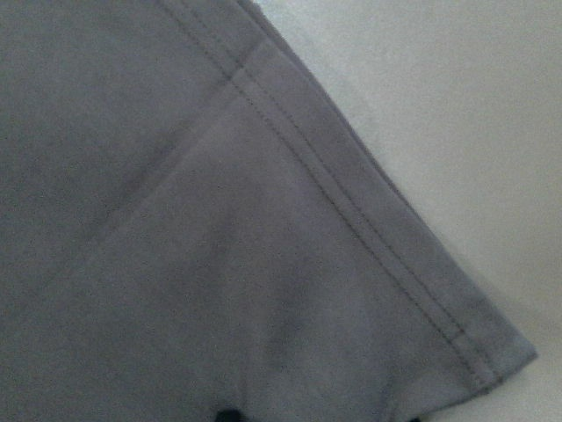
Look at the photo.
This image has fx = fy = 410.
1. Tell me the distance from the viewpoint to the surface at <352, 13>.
Approximately 15.6 cm.
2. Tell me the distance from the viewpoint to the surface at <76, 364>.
Approximately 14.7 cm.
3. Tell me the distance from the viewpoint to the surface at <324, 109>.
Approximately 15.2 cm.
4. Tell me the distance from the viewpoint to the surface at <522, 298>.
Approximately 14.6 cm.
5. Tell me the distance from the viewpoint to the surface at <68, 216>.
Approximately 15.2 cm.
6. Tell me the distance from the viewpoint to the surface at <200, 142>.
Approximately 15.1 cm.
